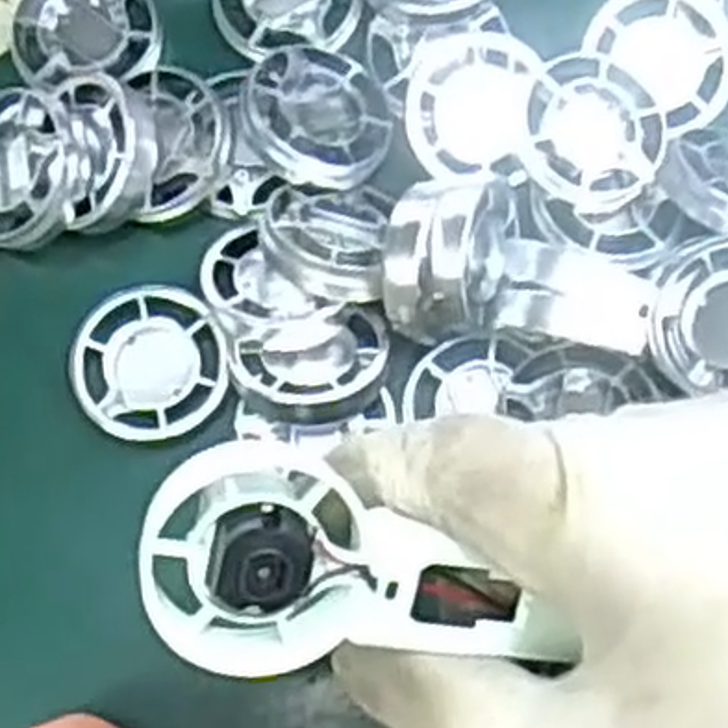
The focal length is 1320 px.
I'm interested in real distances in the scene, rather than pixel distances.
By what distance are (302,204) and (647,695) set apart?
0.17m

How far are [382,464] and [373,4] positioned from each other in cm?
17.1

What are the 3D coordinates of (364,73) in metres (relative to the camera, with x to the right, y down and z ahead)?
(0.000, -0.076, 0.349)

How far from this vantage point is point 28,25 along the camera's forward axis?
355 mm

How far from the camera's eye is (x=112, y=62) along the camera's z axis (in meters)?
0.35

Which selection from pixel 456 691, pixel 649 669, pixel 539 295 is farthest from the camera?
pixel 539 295

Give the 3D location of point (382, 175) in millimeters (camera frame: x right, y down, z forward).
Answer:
(5, -48, 343)

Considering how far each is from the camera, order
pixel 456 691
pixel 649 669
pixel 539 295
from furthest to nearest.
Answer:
1. pixel 539 295
2. pixel 456 691
3. pixel 649 669

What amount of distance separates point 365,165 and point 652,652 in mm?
176

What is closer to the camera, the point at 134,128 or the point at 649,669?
the point at 649,669

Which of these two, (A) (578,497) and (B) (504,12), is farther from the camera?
(B) (504,12)

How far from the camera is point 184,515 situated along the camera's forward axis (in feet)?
0.74

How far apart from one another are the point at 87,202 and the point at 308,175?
0.181 ft

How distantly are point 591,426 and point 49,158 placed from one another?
0.18m

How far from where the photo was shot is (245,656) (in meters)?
0.23

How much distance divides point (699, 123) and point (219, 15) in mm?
129

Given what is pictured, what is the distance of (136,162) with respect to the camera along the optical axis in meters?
0.34

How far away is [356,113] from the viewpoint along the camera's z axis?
1.127ft

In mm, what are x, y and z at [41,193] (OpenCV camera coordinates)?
(-79, -42, 333)

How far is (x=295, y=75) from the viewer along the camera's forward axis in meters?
0.34

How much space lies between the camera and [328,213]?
13.13 inches

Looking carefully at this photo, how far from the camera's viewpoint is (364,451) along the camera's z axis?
228 mm

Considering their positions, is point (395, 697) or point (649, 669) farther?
point (395, 697)
